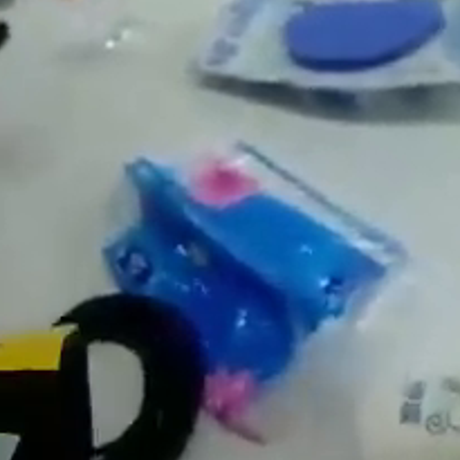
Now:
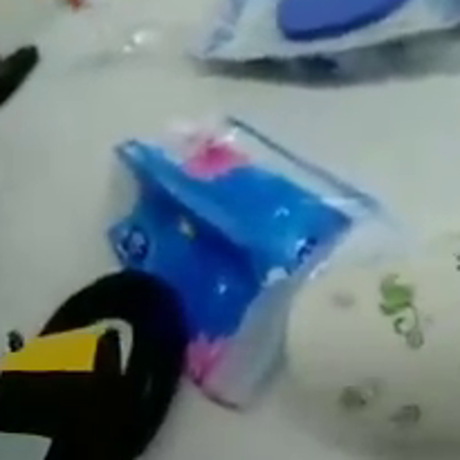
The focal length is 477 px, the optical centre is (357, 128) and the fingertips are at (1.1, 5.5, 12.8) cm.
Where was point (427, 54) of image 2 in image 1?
[444, 102]
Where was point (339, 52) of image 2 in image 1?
[359, 90]
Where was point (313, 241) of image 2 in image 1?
[337, 281]
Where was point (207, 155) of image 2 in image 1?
[218, 180]
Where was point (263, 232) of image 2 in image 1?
[289, 270]
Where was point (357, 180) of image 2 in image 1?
[380, 223]
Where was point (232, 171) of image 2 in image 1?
[246, 200]
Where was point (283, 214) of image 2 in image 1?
[307, 252]
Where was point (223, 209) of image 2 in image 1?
[244, 243]
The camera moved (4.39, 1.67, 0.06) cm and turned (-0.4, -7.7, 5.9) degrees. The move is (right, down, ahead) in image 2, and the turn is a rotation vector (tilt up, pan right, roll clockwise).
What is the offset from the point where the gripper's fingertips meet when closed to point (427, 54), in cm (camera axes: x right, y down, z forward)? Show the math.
Same point in image 1: (444, 102)
Lens distortion: small
Without the rotation = (444, 102) rotated by (0.4, 7.7, -5.9) degrees = (509, 85)
Disparity in x = 509 - 427 = 82 px
Pixels from centre = 509 - 357 = 152 px
Depth = (focal length * move right - pixels from centre * move ahead) / disparity = (477 * 4.39 - 152 * 0.06) / 82 = (2094.03 - 9.12) / 82 = 2084.91 / 82 = 25.4 cm
Right of the camera = (x - centre x) * depth / focal length = (427 - 357) * 25.4 / 477 = 3.7 cm
Down from the camera = (y - centre y) * depth / focal length = (54 - 128) * 25.4 / 477 = -3.9 cm
Offset = (right, down, depth) - fingertips = (3.7, -3.9, 25.4) - (1.1, 5.5, 12.8) = (2.6, -9.4, 12.6) cm
Would closing now pinch that exact spot? no
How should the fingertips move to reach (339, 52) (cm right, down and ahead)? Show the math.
Same point in image 1: (359, 90)
Lens distortion: small
Without the rotation = (359, 90) rotated by (0.4, 7.7, -5.9) degrees = (419, 83)
Disparity in x = 419 - 339 = 80 px
Pixels from centre = 419 - 357 = 62 px
Depth = (focal length * move right - pixels from centre * move ahead) / disparity = (477 * 4.39 - 62 * 0.06) / 80 = (2094.03 - 3.72) / 80 = 2090.31 / 80 = 26.1 cm
Right of the camera = (x - centre x) * depth / focal length = (339 - 357) * 26.1 / 477 = -1.0 cm
Down from the camera = (y - centre y) * depth / focal length = (52 - 128) * 26.1 / 477 = -4.2 cm
Offset = (right, down, depth) - fingertips = (-1.0, -4.2, 26.1) - (1.1, 5.5, 12.8) = (-2.1, -9.7, 13.3) cm
Would closing now pinch that exact spot? no
